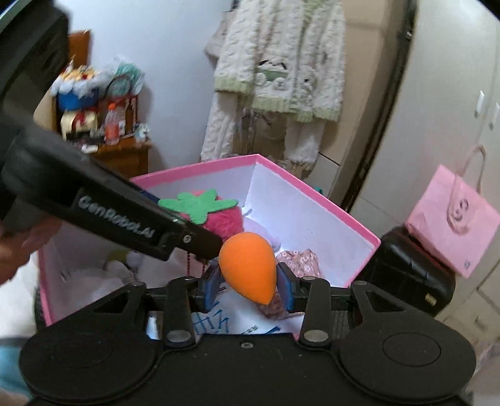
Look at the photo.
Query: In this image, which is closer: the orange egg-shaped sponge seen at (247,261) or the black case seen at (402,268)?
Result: It looks like the orange egg-shaped sponge is nearer.
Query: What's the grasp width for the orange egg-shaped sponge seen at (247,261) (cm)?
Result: It measures about 3.3 cm.
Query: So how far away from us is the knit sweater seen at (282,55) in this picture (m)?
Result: 0.664 m.
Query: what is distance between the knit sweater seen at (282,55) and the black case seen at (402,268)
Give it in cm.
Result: My estimate is 82.6 cm.
